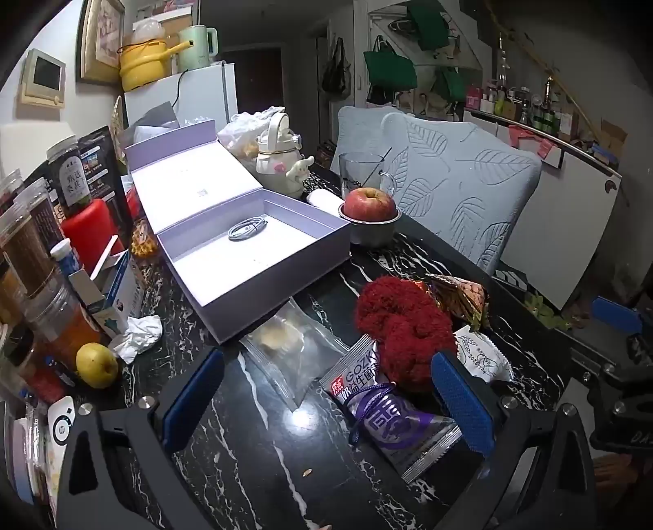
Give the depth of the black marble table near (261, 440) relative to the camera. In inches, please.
6.9 in or so.
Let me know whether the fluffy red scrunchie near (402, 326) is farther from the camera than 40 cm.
No
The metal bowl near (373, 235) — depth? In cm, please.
Around 35.7 cm.
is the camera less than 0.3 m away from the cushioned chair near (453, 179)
No
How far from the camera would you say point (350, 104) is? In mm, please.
Roughly 1821 mm from the viewpoint.
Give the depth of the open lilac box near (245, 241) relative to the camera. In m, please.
The open lilac box near (245, 241) sits about 0.407 m away.
